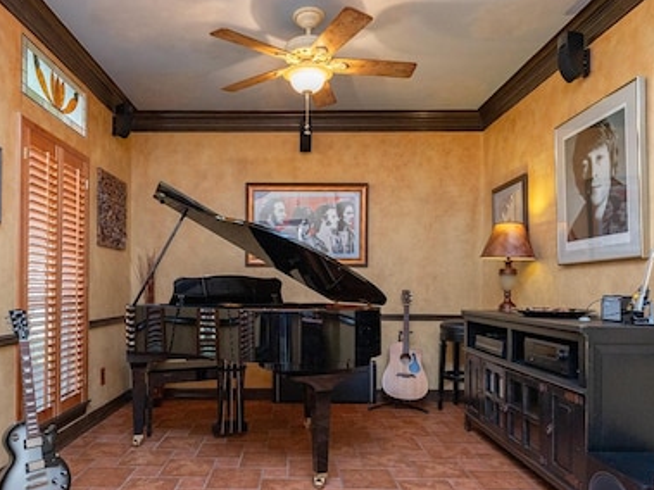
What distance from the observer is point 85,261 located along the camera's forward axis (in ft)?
10.7

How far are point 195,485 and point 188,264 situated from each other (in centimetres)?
233

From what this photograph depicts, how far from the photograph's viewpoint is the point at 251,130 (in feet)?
14.5

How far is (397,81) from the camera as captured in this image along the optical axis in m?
3.80

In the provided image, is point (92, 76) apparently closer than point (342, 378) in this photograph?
No

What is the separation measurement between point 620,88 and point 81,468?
11.9ft

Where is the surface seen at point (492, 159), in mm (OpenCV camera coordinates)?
(1437, -732, 4379)

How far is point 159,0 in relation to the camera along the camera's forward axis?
2.66m

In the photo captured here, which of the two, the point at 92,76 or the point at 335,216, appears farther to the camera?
the point at 335,216

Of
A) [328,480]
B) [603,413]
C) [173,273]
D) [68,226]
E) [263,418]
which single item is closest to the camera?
[603,413]

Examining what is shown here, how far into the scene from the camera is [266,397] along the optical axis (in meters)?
4.24

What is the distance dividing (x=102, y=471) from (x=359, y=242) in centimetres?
284

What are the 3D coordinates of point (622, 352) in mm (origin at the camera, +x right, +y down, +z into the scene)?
(1229, 464, 2062)

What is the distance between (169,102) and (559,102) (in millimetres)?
3025

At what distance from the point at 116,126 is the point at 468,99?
3.01 m

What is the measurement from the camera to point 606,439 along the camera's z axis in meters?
2.03

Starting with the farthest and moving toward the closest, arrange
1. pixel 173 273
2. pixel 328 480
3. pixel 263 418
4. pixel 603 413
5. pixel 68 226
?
pixel 173 273, pixel 263 418, pixel 68 226, pixel 328 480, pixel 603 413

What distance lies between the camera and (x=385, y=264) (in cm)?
445

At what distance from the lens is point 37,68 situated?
108 inches

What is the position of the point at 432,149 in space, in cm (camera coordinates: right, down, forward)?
(95, -87, 456)

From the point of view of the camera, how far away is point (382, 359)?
4.28 m

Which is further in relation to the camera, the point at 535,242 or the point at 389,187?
the point at 389,187

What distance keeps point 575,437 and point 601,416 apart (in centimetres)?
19
